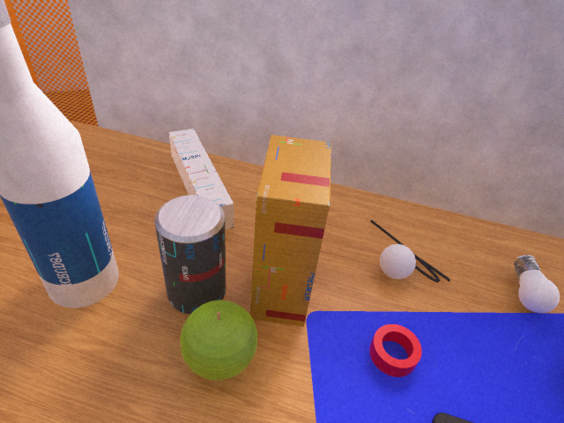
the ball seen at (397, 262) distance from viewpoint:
489 millimetres
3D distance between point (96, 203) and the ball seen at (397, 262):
336 millimetres
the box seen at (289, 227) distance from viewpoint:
356 millimetres
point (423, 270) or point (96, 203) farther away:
point (423, 270)
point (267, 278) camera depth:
405 millimetres
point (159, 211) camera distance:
396 millimetres
